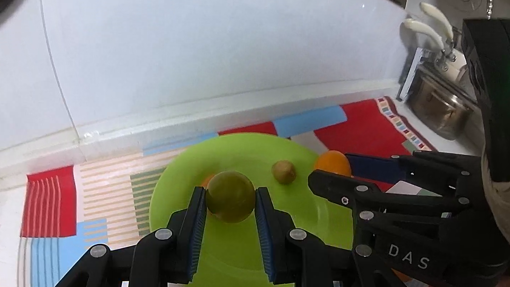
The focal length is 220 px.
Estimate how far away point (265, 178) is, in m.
0.256
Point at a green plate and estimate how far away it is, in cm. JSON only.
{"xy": [231, 279], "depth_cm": 16.0}
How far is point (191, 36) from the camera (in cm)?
22.5
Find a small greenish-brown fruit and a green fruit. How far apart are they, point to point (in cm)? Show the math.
Small greenish-brown fruit: pixel (283, 169), depth ~ 24.3 cm
Green fruit: pixel (229, 197), depth ~ 10.4 cm
Offset across the image ~ 6.1 cm
Depth offset = 24.3 - 10.4 = 13.9 cm
Straight-line distance = sqrt(offset across the image**2 + depth offset**2) = sqrt(6.1**2 + 13.9**2) = 15.2 cm
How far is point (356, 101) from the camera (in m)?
0.396
